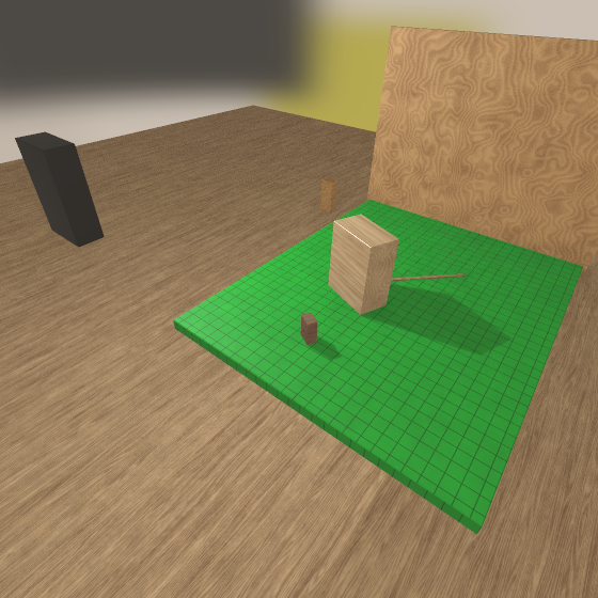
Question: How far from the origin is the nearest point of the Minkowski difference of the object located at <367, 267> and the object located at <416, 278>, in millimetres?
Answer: 10

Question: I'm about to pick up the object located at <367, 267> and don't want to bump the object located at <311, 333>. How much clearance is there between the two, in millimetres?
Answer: 136

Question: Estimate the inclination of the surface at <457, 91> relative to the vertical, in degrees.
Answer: 0

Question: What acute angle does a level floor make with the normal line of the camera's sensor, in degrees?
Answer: 38

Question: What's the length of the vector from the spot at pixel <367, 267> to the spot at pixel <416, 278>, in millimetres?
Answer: 268

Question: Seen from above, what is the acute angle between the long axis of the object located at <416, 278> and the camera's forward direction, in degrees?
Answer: 81

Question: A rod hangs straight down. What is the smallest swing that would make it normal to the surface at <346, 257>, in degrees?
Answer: 90

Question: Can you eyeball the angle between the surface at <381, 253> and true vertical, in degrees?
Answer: 0

